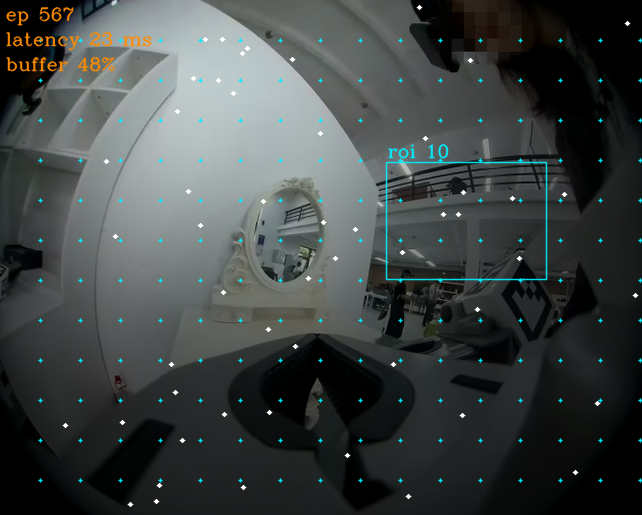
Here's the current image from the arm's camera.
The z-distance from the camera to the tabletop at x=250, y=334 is 0.52 m.
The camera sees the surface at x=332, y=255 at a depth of 1.10 m.
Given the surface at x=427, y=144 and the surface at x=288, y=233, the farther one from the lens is the surface at x=427, y=144.
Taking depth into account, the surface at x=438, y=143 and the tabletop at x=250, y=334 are 5.75 m apart.
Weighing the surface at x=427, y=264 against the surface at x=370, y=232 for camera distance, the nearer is the surface at x=370, y=232.
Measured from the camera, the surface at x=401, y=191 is 3.44 m away.
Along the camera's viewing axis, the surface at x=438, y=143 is 3.14 m out.
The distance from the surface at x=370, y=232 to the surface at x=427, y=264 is 6.07 m.
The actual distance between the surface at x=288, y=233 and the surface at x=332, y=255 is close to 0.37 m.
